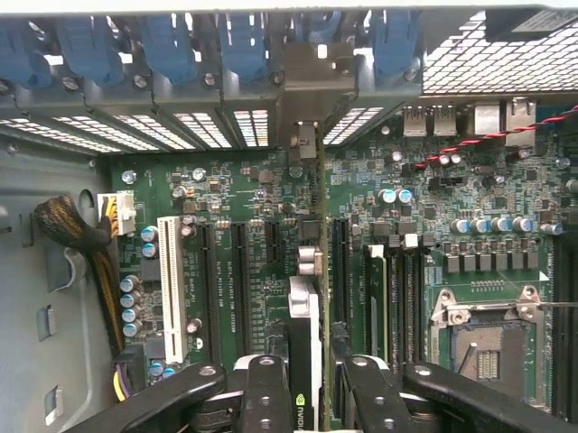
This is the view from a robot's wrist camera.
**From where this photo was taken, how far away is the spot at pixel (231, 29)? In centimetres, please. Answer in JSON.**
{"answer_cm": 9.1}

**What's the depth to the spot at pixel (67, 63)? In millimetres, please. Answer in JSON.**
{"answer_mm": 101}

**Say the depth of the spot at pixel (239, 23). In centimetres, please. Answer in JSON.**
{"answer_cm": 9.0}

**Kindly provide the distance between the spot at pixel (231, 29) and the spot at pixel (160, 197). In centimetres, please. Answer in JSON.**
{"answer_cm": 14.3}

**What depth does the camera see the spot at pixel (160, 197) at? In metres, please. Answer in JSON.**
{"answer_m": 0.214}

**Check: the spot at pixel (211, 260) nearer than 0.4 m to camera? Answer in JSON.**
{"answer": true}

